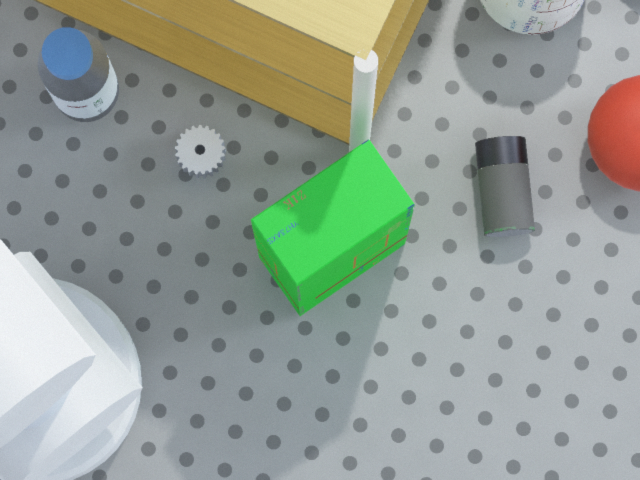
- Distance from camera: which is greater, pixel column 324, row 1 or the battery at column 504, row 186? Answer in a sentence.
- As for pixel column 324, row 1 and the battery at column 504, row 186, the farther away is the battery at column 504, row 186.
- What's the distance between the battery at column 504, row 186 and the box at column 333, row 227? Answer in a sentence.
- The estimated distance from the box at column 333, row 227 to the battery at column 504, row 186 is 0.6 feet.
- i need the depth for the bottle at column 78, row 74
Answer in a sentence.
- Measured from the camera, the bottle at column 78, row 74 is 4.9 feet away.
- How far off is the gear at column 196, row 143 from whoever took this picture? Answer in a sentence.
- From the lens, the gear at column 196, row 143 is about 5.2 feet away.
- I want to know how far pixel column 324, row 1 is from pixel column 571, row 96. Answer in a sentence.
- The distance separating pixel column 324, row 1 and pixel column 571, row 96 is roughly 1.1 feet.
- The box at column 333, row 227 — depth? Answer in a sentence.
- The picture puts the box at column 333, row 227 at a depth of 4.6 feet.
